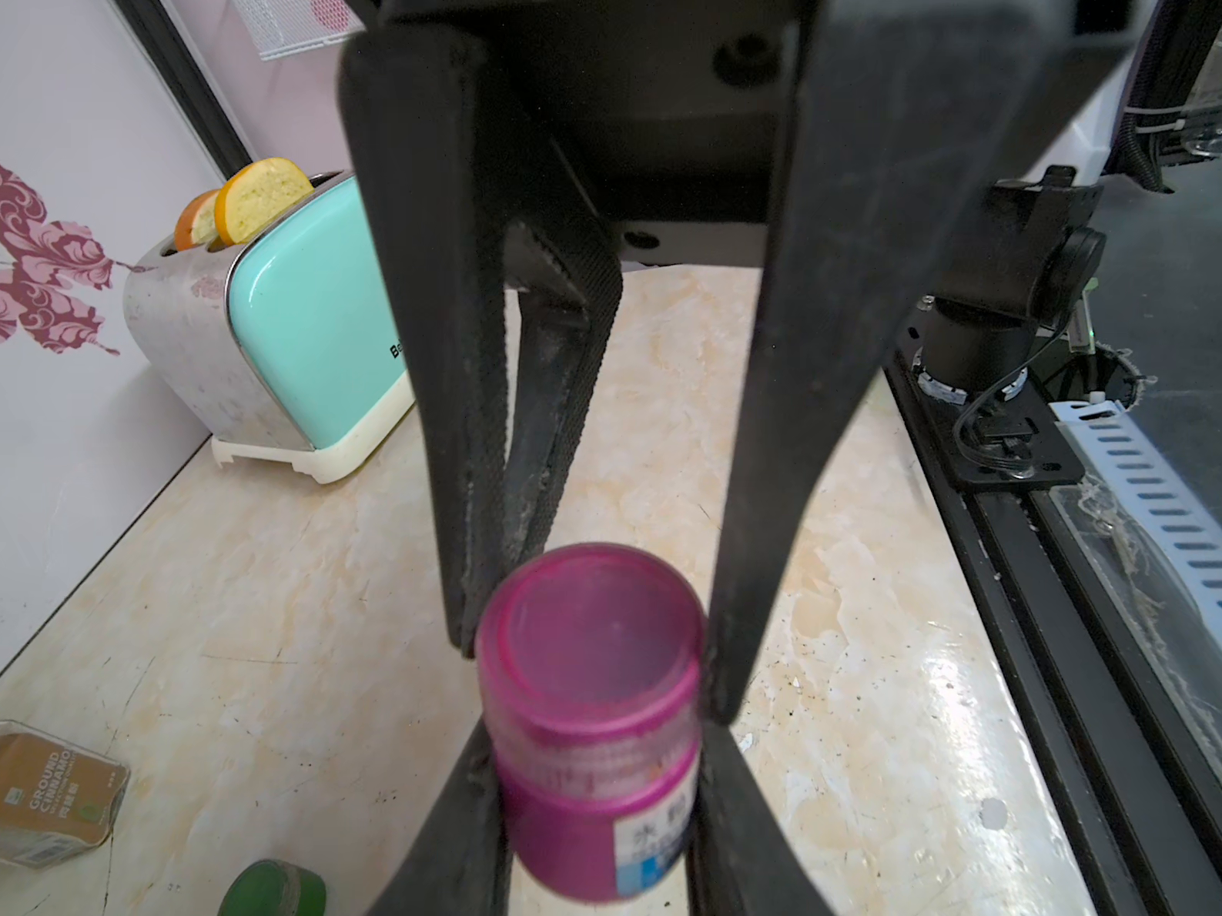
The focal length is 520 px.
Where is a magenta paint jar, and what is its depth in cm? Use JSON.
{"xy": [592, 808], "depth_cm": 6.5}
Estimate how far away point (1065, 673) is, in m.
0.26
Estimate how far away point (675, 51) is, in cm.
6.2
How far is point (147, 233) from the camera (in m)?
0.59
